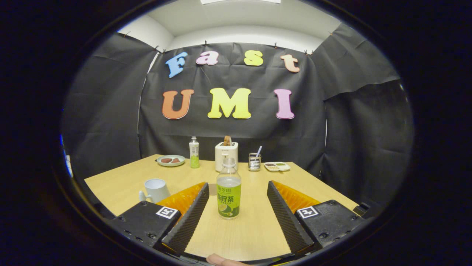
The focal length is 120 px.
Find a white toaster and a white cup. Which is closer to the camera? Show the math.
White toaster: pixel (230, 150), depth ≈ 62.9 cm
White cup: pixel (155, 185), depth ≈ 26.2 cm
Compare the depths: 26.2 < 62.9
Closer to the camera: white cup
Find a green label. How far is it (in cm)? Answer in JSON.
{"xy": [228, 194], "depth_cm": 23.8}
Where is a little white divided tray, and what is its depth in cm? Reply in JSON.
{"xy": [274, 166], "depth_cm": 68.8}
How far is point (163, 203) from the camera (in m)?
0.076
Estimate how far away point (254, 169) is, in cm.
66.4
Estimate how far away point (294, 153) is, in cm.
88.9
